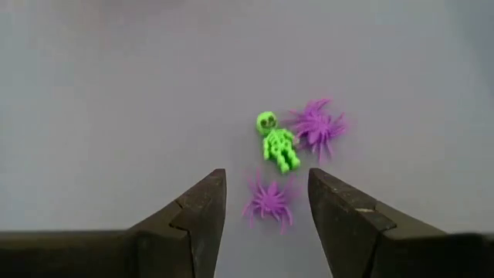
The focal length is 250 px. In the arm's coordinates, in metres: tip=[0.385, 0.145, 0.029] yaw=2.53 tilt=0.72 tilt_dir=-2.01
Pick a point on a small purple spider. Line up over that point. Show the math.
Small purple spider: at (270, 201)
Spot straight below the gripper: (275, 191)
Error right in the picture ≈ -0.002 m
Error up in the picture ≈ -0.005 m
Picture right, in the arm's axes = (cos(yaw), sin(yaw)) = (cos(2.53), sin(2.53)) = (-0.819, 0.574)
Picture up, in the arm's axes = (-sin(yaw), cos(yaw)) = (-0.574, -0.819)
Move = error right × picture right + error up × picture up = -0.002 × (-0.819, 0.574) + (-0.005) × (-0.574, -0.819) = (0.005, 0.003) m
New position = tip + move = (0.385, 0.145) + (0.005, 0.003) = (0.390, 0.148) m
Distance to move = √(0.005² + 0.003²) = 0.006 m
Already lined up (within 0.02 m)? 0.006 < 0.02, so yes
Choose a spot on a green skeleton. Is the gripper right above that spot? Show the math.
Green skeleton: at (279, 140)
Spot straight below the gripper: (275, 191)
Error right in the picture ≈ 0.002 m
Error up in the picture ≈ 0.026 m
Picture right, in the arm's axes = (cos(yaw), sin(yaw)) = (cos(2.53), sin(2.53)) = (-0.819, 0.574)
Picture up, in the arm's axes = (-sin(yaw), cos(yaw)) = (-0.574, -0.819)
Move = error right × picture right + error up × picture up = 0.002 × (-0.819, 0.574) + 0.026 × (-0.574, -0.819) = (-0.017, -0.020) m
New position = tip + move = (0.385, 0.145) + (-0.017, -0.020) = (0.368, 0.125) m
Distance to move = √((-0.017)² + (-0.020)²) = 0.026 m
Lined up (within 0.02 m)? 0.026 ≥ 0.02, so no
